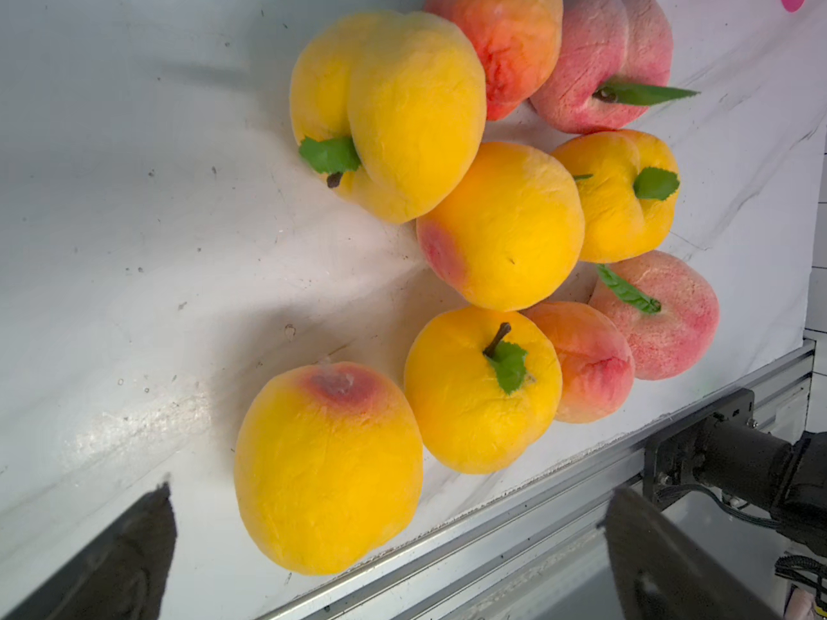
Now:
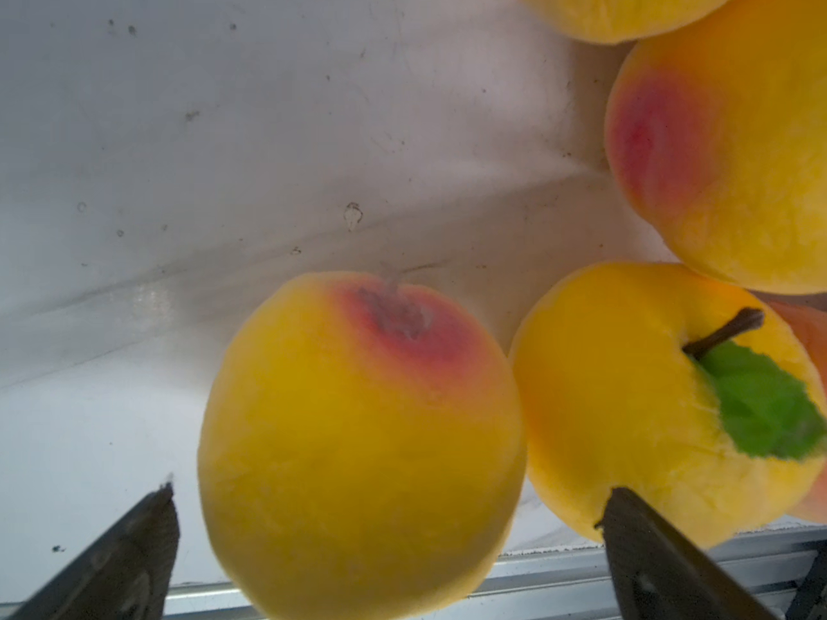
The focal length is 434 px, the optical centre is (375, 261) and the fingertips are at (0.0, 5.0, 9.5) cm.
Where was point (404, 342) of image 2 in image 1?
[342, 396]
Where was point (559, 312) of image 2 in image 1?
[420, 352]
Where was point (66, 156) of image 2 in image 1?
[107, 354]
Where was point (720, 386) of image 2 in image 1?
[500, 365]
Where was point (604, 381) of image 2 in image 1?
[448, 382]
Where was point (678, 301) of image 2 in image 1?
[476, 328]
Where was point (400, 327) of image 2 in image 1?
[338, 389]
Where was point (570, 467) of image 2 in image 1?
[441, 434]
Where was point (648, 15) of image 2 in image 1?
[411, 212]
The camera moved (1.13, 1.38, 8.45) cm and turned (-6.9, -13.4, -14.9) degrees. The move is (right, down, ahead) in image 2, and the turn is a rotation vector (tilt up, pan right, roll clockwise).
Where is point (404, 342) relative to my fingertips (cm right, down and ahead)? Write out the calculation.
Match in image 1: (342, 396)
Lens distortion: small, but non-square pixels can throw off triangulation
Estimated depth: about 8.6 cm
Right of the camera = (x - centre x) * depth / focal length = (404 - 375) * 8.6 / 434 = 0.6 cm
Down from the camera = (y - centre y) * depth / focal length = (342 - 261) * 8.6 / 434 = 1.6 cm
Offset = (right, down, depth) - fingertips = (0.6, 1.6, 8.6) - (0.0, 5.0, 9.5) = (0.6, -3.4, -0.9) cm
Between the fingers? no
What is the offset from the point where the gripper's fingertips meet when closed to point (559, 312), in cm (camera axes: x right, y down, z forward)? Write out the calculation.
Match in image 1: (420, 352)
Lens distortion: small
Without the rotation = (420, 352) rotated by (6.9, 13.4, 14.9) degrees = (505, 324)
Shift in x = 505 - 559 = -54 px
Pixels from centre = 505 - 375 = 130 px
Depth = (focal length * move right - pixels from centre * move ahead) / shift = (434 * 1.13 - 130 * 8.45) / (-54) = (490.42 - 1098.5) / (-54) = -608.08 / (-54) = 11.3 cm
Right of the camera = (x - centre x) * depth / focal length = (559 - 375) * 11.3 / 434 = 4.8 cm
Down from the camera = (y - centre y) * depth / focal length = (312 - 261) * 11.3 / 434 = 1.3 cm
Offset = (right, down, depth) - fingertips = (4.8, 1.3, 11.3) - (0.0, 5.0, 9.5) = (4.8, -3.7, 1.8) cm
Between the fingers? no
